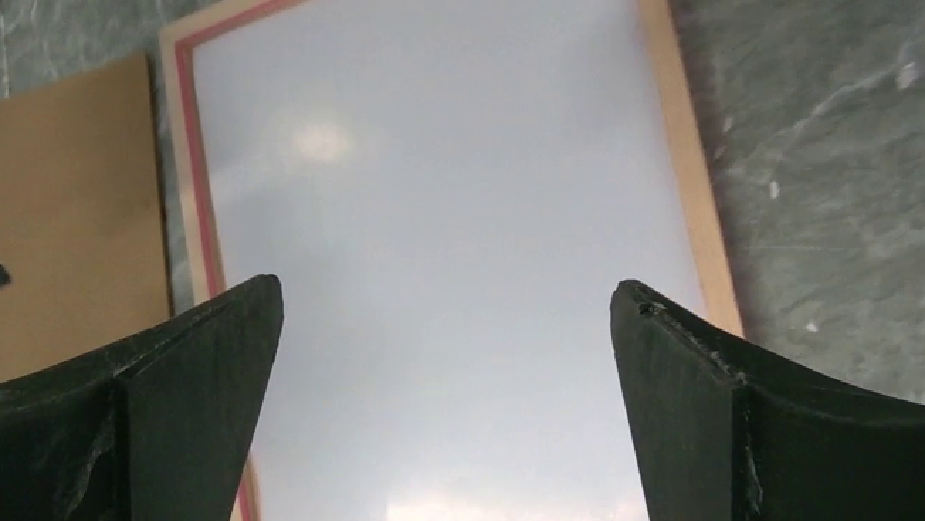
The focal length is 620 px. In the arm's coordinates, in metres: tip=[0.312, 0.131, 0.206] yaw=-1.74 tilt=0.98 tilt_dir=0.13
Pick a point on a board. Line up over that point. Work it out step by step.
Board: at (439, 155)
Spot straight below the gripper: (612, 264)
Gap right in the image ≈ -0.102 m
Gap up in the image ≈ 0.065 m
Image right, in the arm's axes = (cos(yaw), sin(yaw)) = (cos(-1.74), sin(-1.74)) = (-0.168, -0.986)
Image up, in the arm's axes = (-sin(yaw), cos(yaw)) = (0.986, -0.168)
Move = gap right × image right + gap up × image up = -0.102 × (-0.168, -0.986) + 0.065 × (0.986, -0.168) = (0.081, 0.090) m
Goal = tip + move = (0.312, 0.131) + (0.081, 0.090) = (0.393, 0.221) m
Length of the move = √(0.081² + 0.090²) = 0.121 m
Lined up before moving (within 0.02 m)? 0.121 ≥ 0.02, so no
